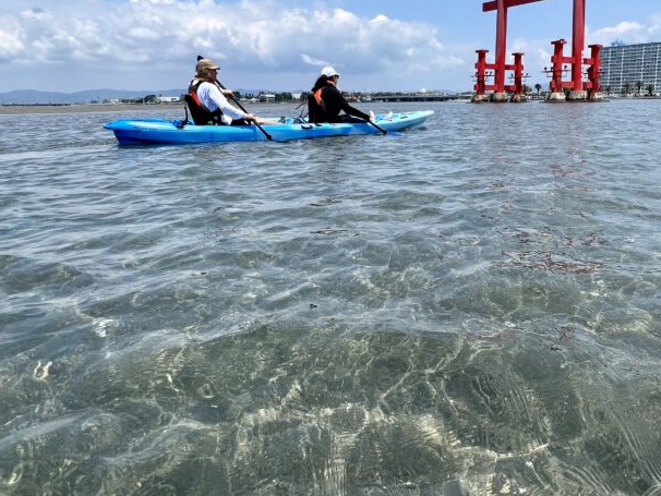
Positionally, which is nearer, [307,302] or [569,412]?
[569,412]

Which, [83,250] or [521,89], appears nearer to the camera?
[83,250]

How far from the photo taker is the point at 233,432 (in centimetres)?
203

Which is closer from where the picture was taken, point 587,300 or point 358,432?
point 358,432

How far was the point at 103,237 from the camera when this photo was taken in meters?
4.64

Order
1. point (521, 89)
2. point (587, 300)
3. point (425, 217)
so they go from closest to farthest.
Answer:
1. point (587, 300)
2. point (425, 217)
3. point (521, 89)

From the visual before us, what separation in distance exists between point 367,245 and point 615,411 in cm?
237

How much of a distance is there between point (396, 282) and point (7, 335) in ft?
6.96

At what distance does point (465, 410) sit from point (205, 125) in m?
10.7

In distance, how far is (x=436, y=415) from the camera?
1.98m

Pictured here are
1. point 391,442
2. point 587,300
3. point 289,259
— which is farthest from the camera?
point 289,259

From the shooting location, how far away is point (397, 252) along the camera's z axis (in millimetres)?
3774

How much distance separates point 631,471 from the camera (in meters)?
1.61

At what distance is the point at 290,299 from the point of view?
3100mm

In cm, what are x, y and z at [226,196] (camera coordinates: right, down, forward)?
(-119, -64, 606)

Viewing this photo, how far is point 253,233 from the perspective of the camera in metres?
4.50

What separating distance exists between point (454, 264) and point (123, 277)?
2.26 meters

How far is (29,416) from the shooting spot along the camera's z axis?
2254 millimetres

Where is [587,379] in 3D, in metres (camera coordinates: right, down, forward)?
(1.12, 0.58, 2.04)

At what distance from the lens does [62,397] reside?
2.36 meters

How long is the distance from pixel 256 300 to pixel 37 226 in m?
3.16

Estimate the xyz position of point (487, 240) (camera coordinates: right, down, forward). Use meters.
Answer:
(1.32, -0.06, 3.93)

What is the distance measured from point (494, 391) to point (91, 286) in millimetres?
2667
